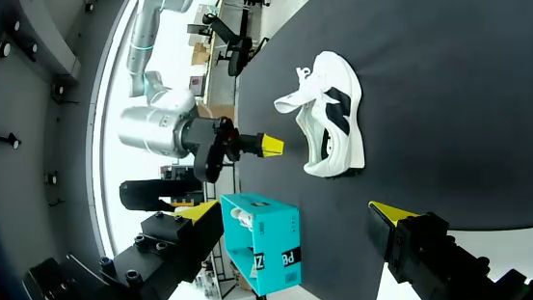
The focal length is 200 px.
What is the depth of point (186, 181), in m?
2.223
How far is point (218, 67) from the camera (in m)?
3.372
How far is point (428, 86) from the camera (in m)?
0.292
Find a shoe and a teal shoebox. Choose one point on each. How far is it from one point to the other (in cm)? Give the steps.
Shoe: at (328, 96), depth ≈ 40.7 cm
Teal shoebox: at (265, 253), depth ≈ 50.3 cm
Gap across the image ≈ 44.8 cm
Depth gap = 50.3 - 40.7 = 9.6 cm
Straight-line distance = sqrt(gap across the image^2 + depth gap^2) = sqrt(44.8^2 + 9.6^2) = 45.8 cm
